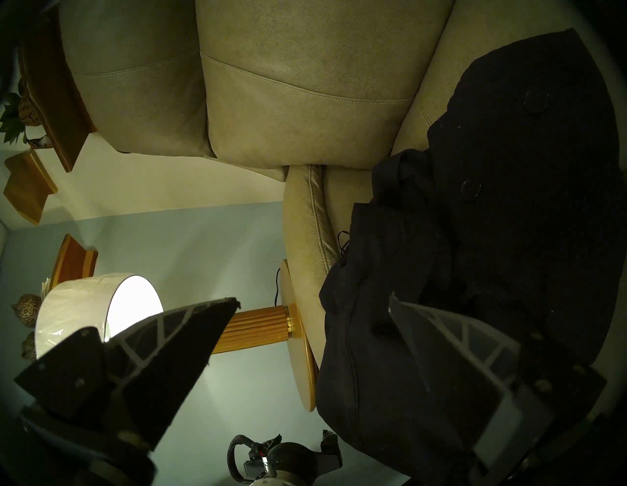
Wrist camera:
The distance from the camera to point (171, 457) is 761 mm.
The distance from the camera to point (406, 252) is 228 mm.
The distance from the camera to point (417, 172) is 274 mm.
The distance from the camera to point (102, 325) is 504 mm.
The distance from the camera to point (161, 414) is 63 mm.
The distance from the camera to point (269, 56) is 300 mm.
